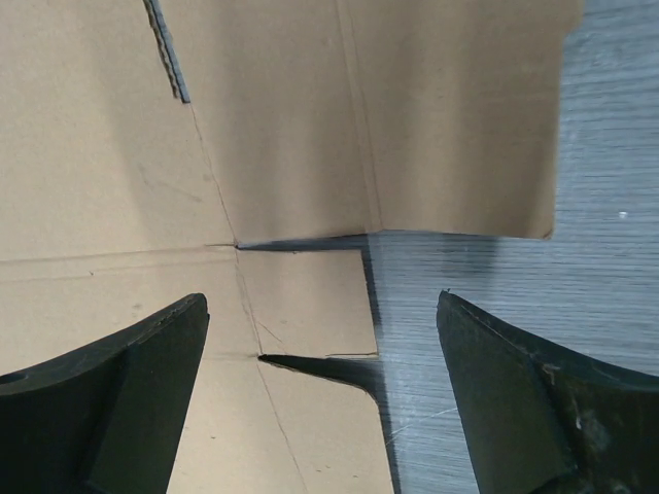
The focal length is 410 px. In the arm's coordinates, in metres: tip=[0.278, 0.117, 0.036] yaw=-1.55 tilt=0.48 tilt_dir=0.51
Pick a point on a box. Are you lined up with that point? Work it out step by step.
Box: pixel (342, 117)
Where the gripper would land: (333, 268)
Offset right in the picture ~ 0.003 m
Offset up in the picture ~ 0.062 m
Picture right, in the arm's axes = (cos(yaw), sin(yaw)) = (cos(-1.55), sin(-1.55)) = (0.021, -1.000)
Picture up, in the arm's axes = (-sin(yaw), cos(yaw)) = (1.000, 0.021)
Move = offset right * picture right + offset up * picture up = 0.003 * (0.021, -1.000) + 0.062 * (1.000, 0.021) = (0.062, -0.002) m
Target = tip + move = (0.278, 0.117) + (0.062, -0.002) = (0.340, 0.115) m
Distance to move = sqrt(0.062**2 + (-0.002)**2) = 0.062 m
Lined up (within 0.02 m)? 0.062 >= 0.02, so no
